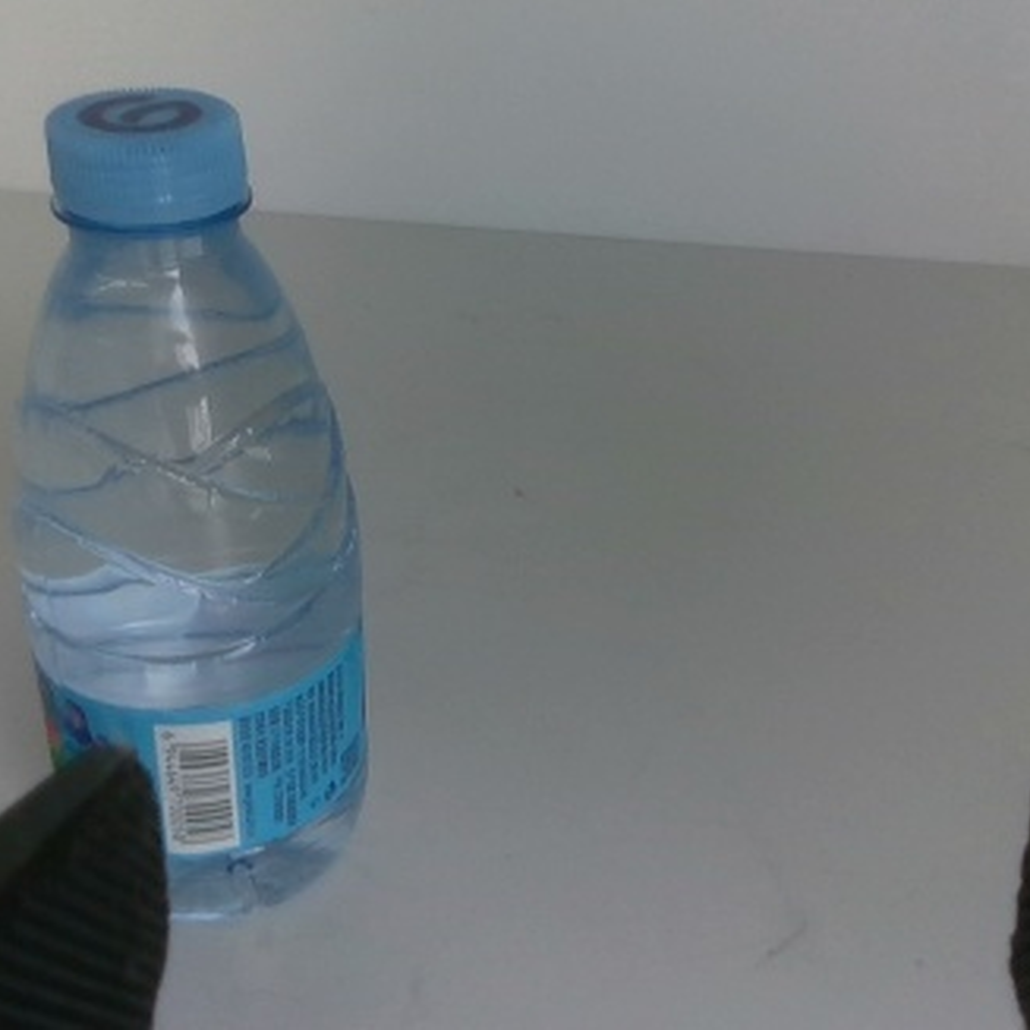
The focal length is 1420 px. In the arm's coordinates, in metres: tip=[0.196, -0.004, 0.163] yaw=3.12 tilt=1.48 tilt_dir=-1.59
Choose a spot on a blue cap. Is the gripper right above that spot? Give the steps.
Blue cap: at (143, 143)
Spot straight below the gripper: below the picture
Error right in the picture ~ -0.066 m
Error up in the picture ~ 0.123 m
Picture right, in the arm's axes = (cos(yaw), sin(yaw)) = (cos(3.12), sin(3.12)) = (-1.000, 0.022)
Picture up, in the arm's axes = (-sin(yaw), cos(yaw)) = (-0.022, -1.000)
Move = error right * picture right + error up * picture up = -0.066 * (-1.000, 0.022) + 0.123 * (-0.022, -1.000) = (0.063, -0.124) m
New position = tip + move = (0.196, -0.004) + (0.063, -0.124) = (0.259, -0.128) m
Length of the move = sqrt(0.063**2 + (-0.124)**2) = 0.139 m
Lined up (within 0.02 m)? 0.139 >= 0.02, so no
